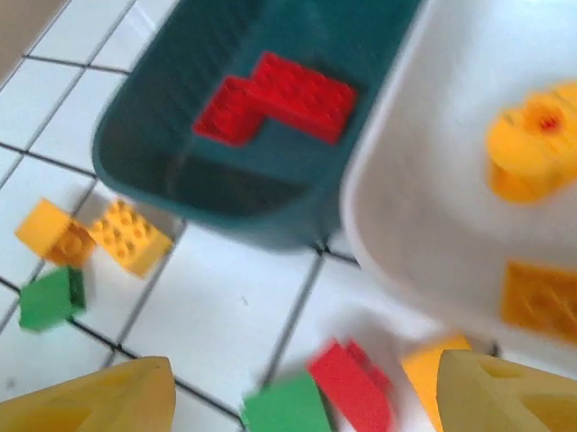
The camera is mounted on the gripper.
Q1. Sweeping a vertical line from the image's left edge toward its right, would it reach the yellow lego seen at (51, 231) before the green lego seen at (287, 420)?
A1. Yes

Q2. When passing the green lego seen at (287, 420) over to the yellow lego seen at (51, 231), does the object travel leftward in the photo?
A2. Yes

